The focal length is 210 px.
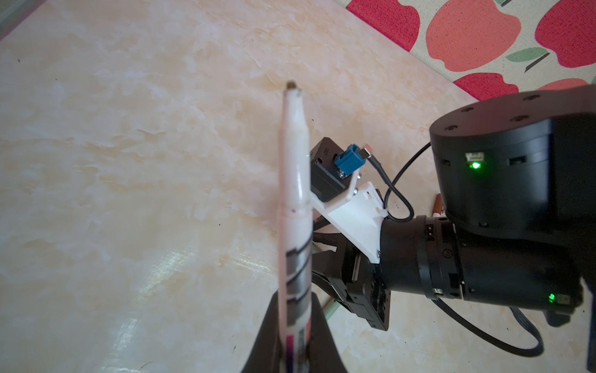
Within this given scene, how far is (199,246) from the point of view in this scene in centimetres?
22.5

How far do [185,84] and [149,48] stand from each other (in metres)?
0.061

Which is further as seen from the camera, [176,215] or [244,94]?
[244,94]

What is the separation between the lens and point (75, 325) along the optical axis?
17.5 centimetres

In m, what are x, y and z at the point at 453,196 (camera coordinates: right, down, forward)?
(0.096, 0.005, 0.132)

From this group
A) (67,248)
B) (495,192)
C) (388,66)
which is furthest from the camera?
(388,66)

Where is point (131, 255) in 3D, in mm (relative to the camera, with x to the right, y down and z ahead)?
(-162, 62, 200)

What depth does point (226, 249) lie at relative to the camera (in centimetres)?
23.4

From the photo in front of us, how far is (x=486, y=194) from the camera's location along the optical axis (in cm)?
11.6

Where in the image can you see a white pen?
(295, 180)

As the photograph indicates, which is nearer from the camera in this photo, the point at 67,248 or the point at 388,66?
the point at 67,248

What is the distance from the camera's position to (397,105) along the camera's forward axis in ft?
1.369

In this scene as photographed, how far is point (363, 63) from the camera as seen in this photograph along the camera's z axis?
41.2 centimetres

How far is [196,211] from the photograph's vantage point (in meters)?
0.232

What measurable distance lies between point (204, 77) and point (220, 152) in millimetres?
102

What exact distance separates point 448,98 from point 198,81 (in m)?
0.536

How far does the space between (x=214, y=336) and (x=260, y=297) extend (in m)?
0.055

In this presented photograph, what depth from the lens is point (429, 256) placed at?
155 millimetres
